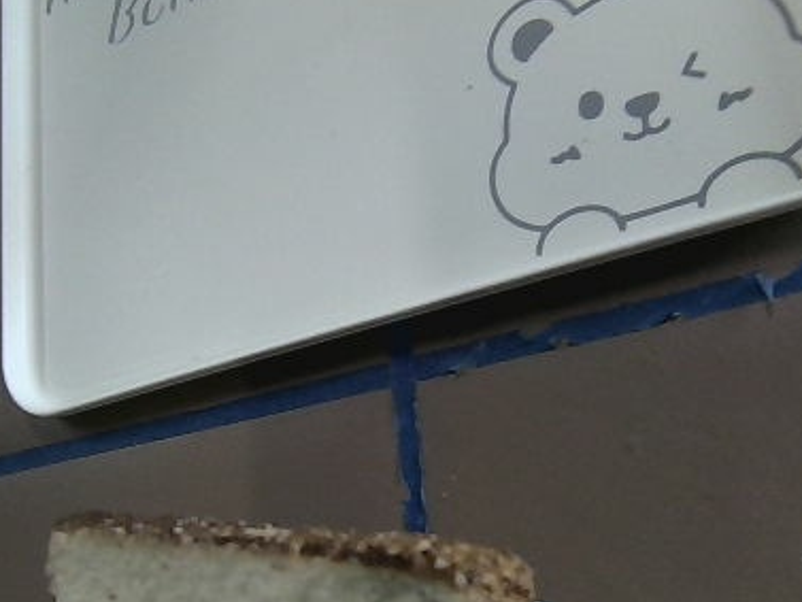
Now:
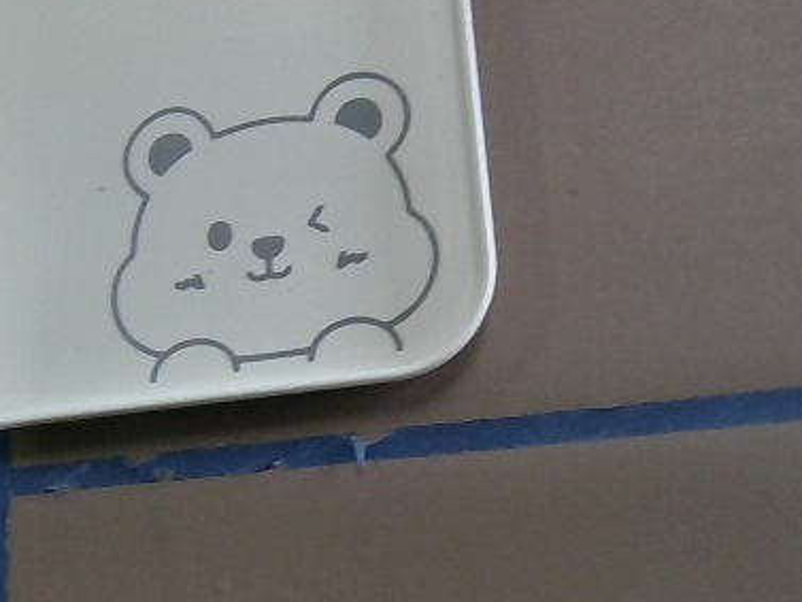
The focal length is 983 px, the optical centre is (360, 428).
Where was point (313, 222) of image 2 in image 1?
[688, 70]
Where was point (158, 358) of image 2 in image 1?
[542, 232]
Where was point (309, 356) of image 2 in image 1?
[699, 202]
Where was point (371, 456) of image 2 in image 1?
[781, 291]
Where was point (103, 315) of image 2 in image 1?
[483, 202]
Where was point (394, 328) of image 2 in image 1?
[792, 157]
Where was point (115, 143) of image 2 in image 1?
[478, 43]
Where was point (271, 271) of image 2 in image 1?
[648, 127]
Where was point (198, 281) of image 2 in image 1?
[574, 152]
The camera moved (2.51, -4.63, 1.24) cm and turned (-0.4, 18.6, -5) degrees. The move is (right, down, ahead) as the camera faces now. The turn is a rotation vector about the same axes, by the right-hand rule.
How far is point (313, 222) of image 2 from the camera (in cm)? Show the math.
In image 1: (688, 70)
Lens distortion: small
Without the rotation = (688, 70) rotated by (0.4, -18.6, 5) degrees = (386, 97)
Parallax in y = 97 - 222 = -125 px
Pixels from centre = 97 - 428 = -331 px
Depth = (focal length × move down - pixels from centre × move ahead) / parallax = (983 × (-4.63) - (-331) × 1.24) / (-125) = (-4551.29 - (-410.44)) / (-125) = -4140.85 / (-125) = 33.1 cm
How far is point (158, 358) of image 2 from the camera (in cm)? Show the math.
In image 1: (542, 232)
Lens distortion: small
Without the rotation = (542, 232) rotated by (0.4, -18.6, 5) degrees = (237, 229)
Parallax in y = 229 - 358 = -129 px
Pixels from centre = 229 - 428 = -199 px
Depth = (focal length × move down - pixels from centre × move ahead) / parallax = (983 × (-4.63) - (-199) × 1.24) / (-129) = (-4551.29 - (-246.76)) / (-129) = -4304.53 / (-129) = 33.4 cm
